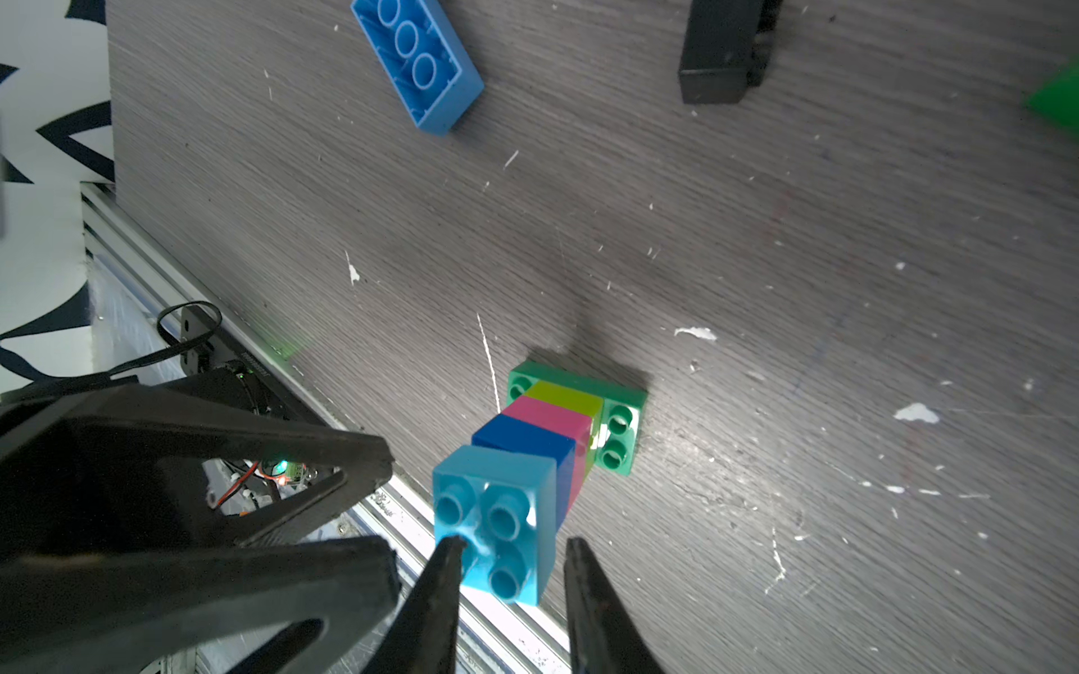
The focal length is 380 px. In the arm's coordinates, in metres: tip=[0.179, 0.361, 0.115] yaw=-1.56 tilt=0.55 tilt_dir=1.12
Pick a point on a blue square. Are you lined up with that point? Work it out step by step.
Blue square: pixel (507, 433)
Spot straight below the gripper: (531, 541)
Error right in the image ≈ -0.024 m
Error up in the image ≈ 0.012 m
Image right, in the arm's axes = (cos(yaw), sin(yaw)) = (cos(-1.56), sin(-1.56)) = (0.011, -1.000)
Image up, in the arm's axes = (-sin(yaw), cos(yaw)) = (1.000, 0.011)
Move = error right * image right + error up * image up = -0.024 * (0.011, -1.000) + 0.012 * (1.000, 0.011) = (0.012, 0.024) m
Target = tip + move = (0.179, 0.361) + (0.012, 0.024) = (0.191, 0.385) m
Distance to move = sqrt(0.012^2 + 0.024^2) = 0.027 m
Lined up (within 0.02 m)? 0.027 >= 0.02, so no
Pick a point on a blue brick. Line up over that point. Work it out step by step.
Blue brick: pixel (429, 66)
Spot straight below the gripper: (531, 541)
Error right in the image ≈ -0.090 m
Error up in the image ≈ 0.144 m
Image right, in the arm's axes = (cos(yaw), sin(yaw)) = (cos(-1.56), sin(-1.56)) = (0.011, -1.000)
Image up, in the arm's axes = (-sin(yaw), cos(yaw)) = (1.000, 0.011)
Move = error right * image right + error up * image up = -0.090 * (0.011, -1.000) + 0.144 * (1.000, 0.011) = (0.143, 0.092) m
Target = tip + move = (0.179, 0.361) + (0.143, 0.092) = (0.322, 0.453) m
Distance to move = sqrt(0.143^2 + 0.092^2) = 0.170 m
Lined up before the move (within 0.02 m)? 0.170 >= 0.02, so no
